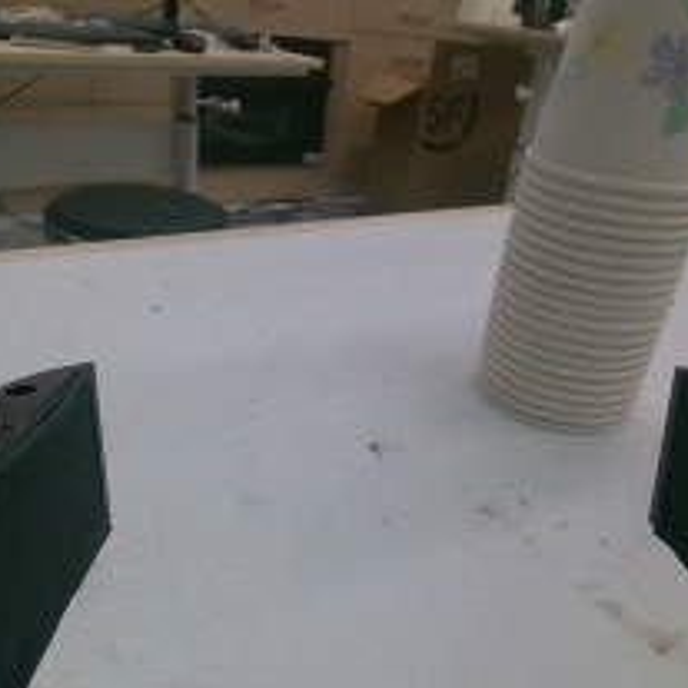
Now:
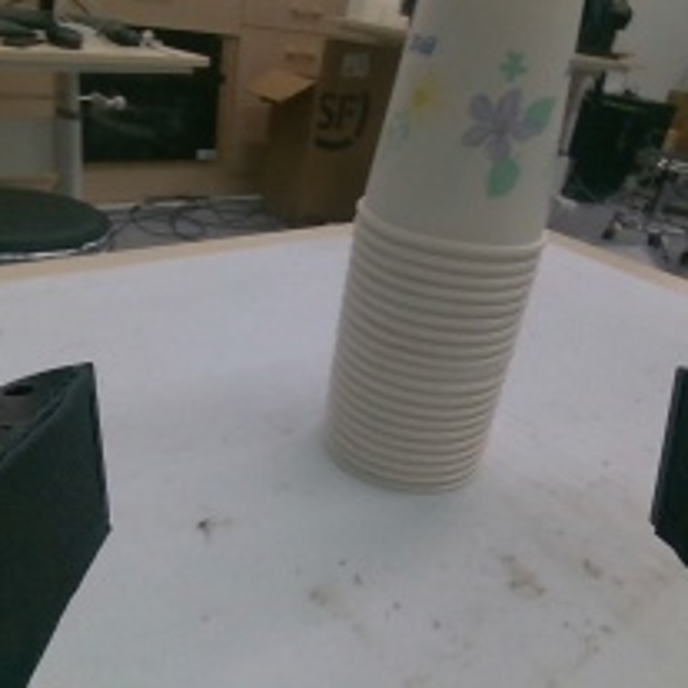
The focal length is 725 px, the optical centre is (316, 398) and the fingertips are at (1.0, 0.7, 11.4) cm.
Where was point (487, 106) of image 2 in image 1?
[669, 46]
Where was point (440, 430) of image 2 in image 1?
[600, 370]
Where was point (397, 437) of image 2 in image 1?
[556, 377]
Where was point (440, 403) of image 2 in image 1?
[601, 343]
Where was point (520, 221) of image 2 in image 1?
out of view
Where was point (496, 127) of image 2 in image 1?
[676, 66]
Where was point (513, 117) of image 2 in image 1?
out of view
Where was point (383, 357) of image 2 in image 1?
[546, 297]
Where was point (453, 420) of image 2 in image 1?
[614, 361]
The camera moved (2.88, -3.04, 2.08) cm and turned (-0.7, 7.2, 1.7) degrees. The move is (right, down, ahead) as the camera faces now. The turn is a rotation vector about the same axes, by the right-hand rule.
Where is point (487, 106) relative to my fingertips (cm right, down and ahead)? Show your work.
Match in image 1: (669, 46)
Lens distortion: small
With the camera's turn undone = (669, 46) rotated by (0.7, -7.2, -1.7) degrees = (554, 44)
Parallax in x = 554 - 487 = 67 px
Pixels from centre = 554 - 316 = 238 px
Depth = (focal length × move right - pixels from centre × move ahead) / parallax = (725 × 2.88 - 238 × 2.08) / 67 = (2088 - 495.04) / 67 = 1592.96 / 67 = 23.8 cm
Right of the camera = (x - centre x) × depth / focal length = (487 - 316) × 23.8 / 725 = 5.6 cm
Down from the camera = (y - centre y) × depth / focal length = (106 - 398) × 23.8 / 725 = -9.6 cm
From the fingertips = (right, down, depth) - fingertips = (5.6, -9.6, 23.8) - (1.0, 0.7, 11.4) = (4.6, -10.3, 12.4) cm
Between the fingers? no
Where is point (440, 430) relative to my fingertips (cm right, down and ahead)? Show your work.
Match in image 1: (600, 370)
Lens distortion: small
With the camera's turn undone = (600, 370) rotated by (0.7, -7.2, -1.7) degrees = (498, 356)
Parallax in y = 356 - 430 = -74 px
Pixels from centre = 356 - 398 = -42 px
Depth = (focal length × move down - pixels from centre × move ahead) / parallax = (725 × (-3.04) - (-42) × 2.08) / (-74) = (-2204 - (-87.36)) / (-74) = -2116.64 / (-74) = 28.6 cm
Right of the camera = (x - centre x) × depth / focal length = (440 - 316) × 28.6 / 725 = 4.9 cm
Down from the camera = (y - centre y) × depth / focal length = (430 - 398) × 28.6 / 725 = 1.3 cm
From the fingertips = (right, down, depth) - fingertips = (4.9, 1.3, 28.6) - (1.0, 0.7, 11.4) = (3.9, 0.6, 17.2) cm
Between the fingers? no
